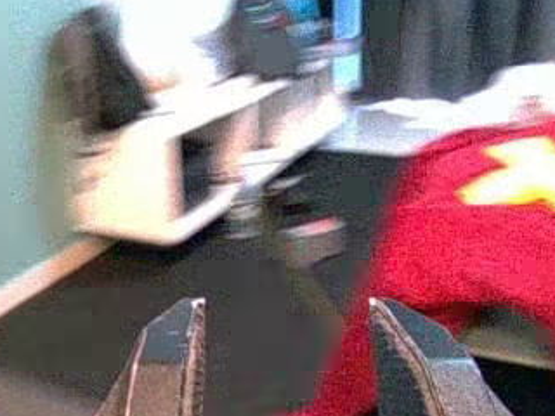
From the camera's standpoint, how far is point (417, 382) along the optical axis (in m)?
0.09

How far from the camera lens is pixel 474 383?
86 mm

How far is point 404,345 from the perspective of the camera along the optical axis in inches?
3.75

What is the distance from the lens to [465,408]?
0.268ft
